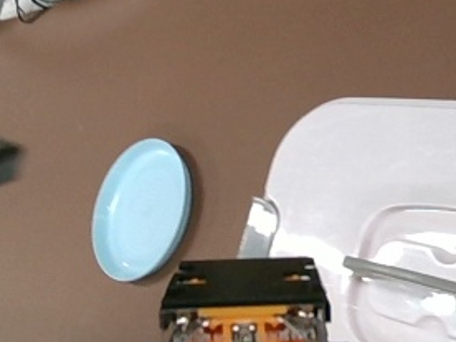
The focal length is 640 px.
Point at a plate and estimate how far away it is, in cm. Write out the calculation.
Pixel: (141, 215)
Edges: (115, 279), (169, 144)
Size in pixels = √((169 - 115)² + (279 - 144)²) = 145 px
Actual size ≈ 18.2 cm
Distance from the camera = focal length · actual size / size in pixels = 640 · 18.2 / 145 = 80.3 cm
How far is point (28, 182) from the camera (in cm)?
103.8
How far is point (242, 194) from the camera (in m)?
0.720
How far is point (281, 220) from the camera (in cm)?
46.7
